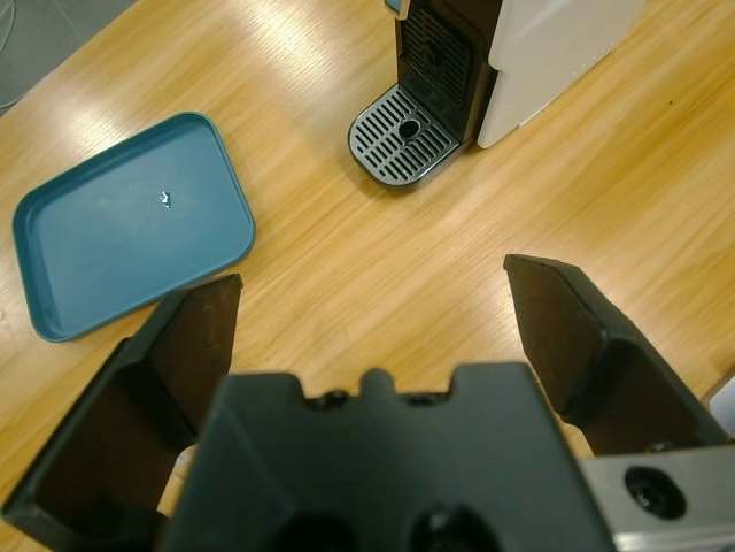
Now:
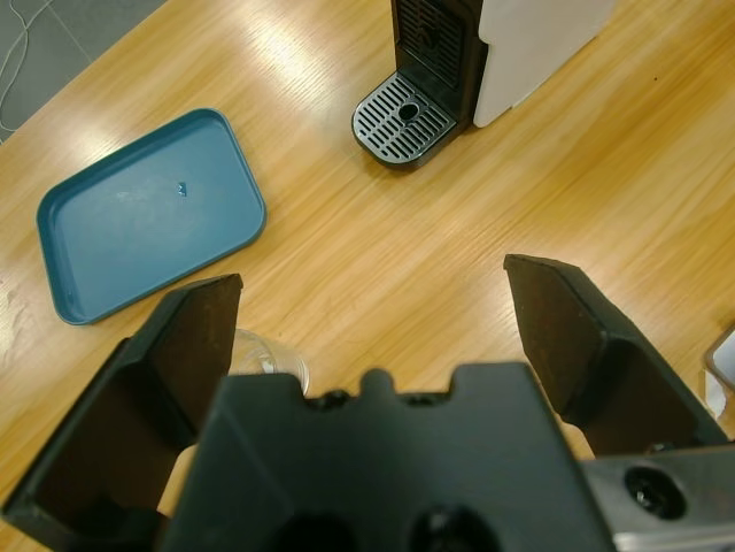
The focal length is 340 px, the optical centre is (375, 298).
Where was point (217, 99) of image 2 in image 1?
[206, 100]
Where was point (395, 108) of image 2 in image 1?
[395, 124]
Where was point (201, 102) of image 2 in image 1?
[188, 104]
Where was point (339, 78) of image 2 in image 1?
[336, 85]
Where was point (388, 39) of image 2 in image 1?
[390, 44]
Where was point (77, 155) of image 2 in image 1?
[55, 157]
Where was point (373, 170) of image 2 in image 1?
[369, 189]
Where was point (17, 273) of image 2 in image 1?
out of view
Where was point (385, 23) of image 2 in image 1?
[387, 25]
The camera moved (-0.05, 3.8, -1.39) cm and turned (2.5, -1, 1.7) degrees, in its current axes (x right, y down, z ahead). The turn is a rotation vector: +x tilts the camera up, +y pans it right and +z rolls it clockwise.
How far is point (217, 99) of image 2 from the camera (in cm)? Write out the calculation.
In image 1: (206, 100)
Lens distortion: small
With the camera's turn undone = (206, 100) rotated by (-2.5, 1, -1.7) degrees = (212, 126)
Shift in y = 126 - 99 = 27 px
Pixels from centre = 126 - 298 = -172 px
Depth = (focal length × move down - pixels from centre × move ahead) / shift = (340 × 3.8 - (-172) × (-1.39)) / 27 = (1292 - 239.08) / 27 = 1052.92 / 27 = 39.0 cm
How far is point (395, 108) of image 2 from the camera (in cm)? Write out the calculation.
In image 1: (395, 124)
Lens distortion: small
With the camera's turn undone = (395, 124) rotated by (-2.5, 1, -1.7) degrees = (396, 142)
Shift in y = 142 - 108 = 34 px
Pixels from centre = 142 - 298 = -156 px
Depth = (focal length × move down - pixels from centre × move ahead) / shift = (340 × 3.8 - (-156) × (-1.39)) / 34 = (1292 - 216.84) / 34 = 1075.16 / 34 = 31.6 cm
